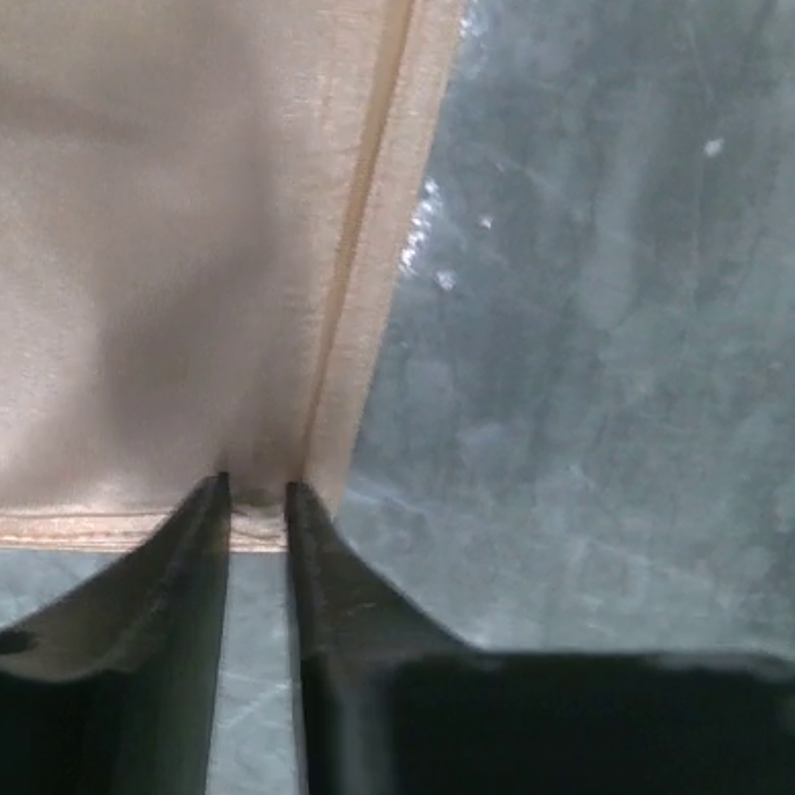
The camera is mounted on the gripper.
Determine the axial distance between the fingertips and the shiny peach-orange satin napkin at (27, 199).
1.7 centimeters.
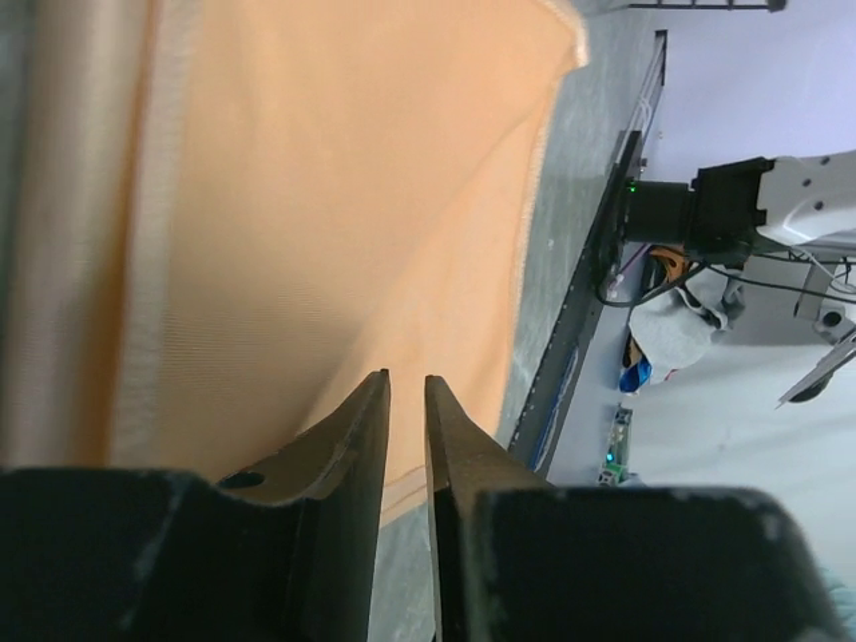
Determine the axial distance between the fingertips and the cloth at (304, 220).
2.8 centimeters.
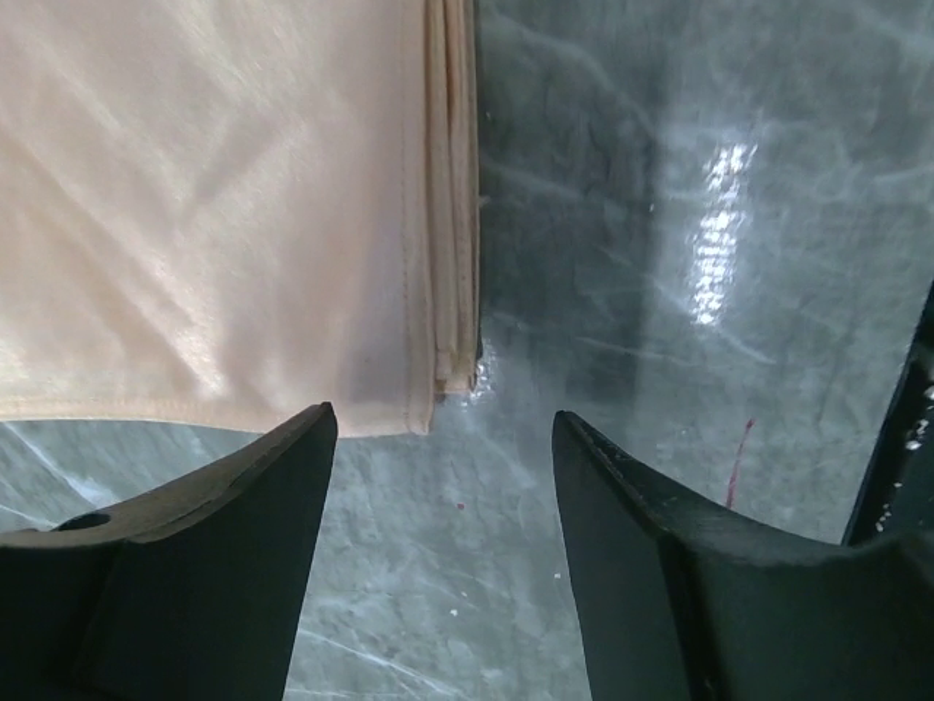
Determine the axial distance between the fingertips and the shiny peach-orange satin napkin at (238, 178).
5.0 centimeters.
